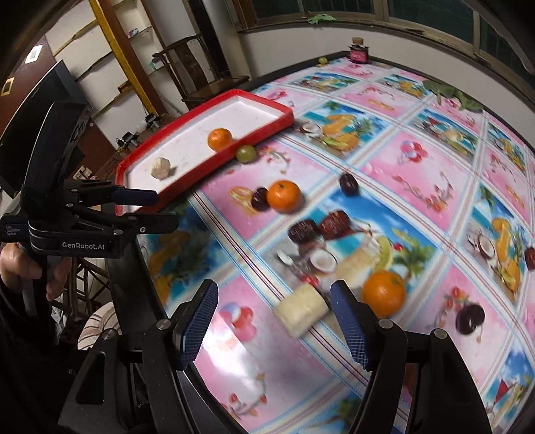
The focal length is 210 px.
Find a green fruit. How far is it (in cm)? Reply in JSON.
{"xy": [245, 154], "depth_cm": 25.2}
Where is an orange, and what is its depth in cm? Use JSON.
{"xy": [384, 293], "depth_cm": 12.5}
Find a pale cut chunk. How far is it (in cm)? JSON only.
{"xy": [301, 310], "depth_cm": 13.8}
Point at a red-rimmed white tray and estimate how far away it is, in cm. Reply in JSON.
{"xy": [200, 170], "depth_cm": 24.4}
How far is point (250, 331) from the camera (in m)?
0.159
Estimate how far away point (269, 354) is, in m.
0.146
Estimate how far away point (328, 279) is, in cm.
16.9
